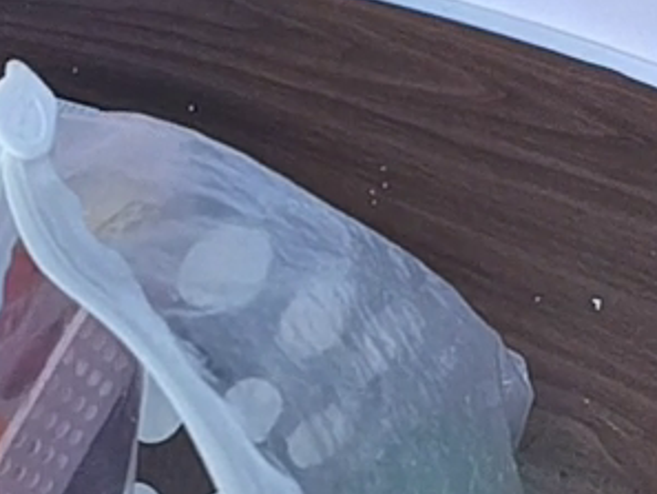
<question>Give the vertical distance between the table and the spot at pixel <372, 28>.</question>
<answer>Roughly 0 millimeters</answer>
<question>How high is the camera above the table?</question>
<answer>Roughly 356 millimeters</answer>
